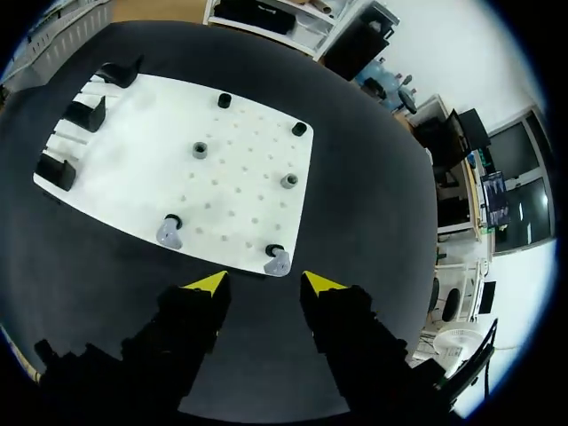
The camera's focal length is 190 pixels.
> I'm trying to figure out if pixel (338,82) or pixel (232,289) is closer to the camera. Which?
Pixel (232,289).
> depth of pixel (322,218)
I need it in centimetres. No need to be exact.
Roughly 18 cm.
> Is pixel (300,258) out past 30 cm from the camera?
No.
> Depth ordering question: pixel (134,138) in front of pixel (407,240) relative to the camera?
Yes.
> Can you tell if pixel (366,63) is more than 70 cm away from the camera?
Yes.
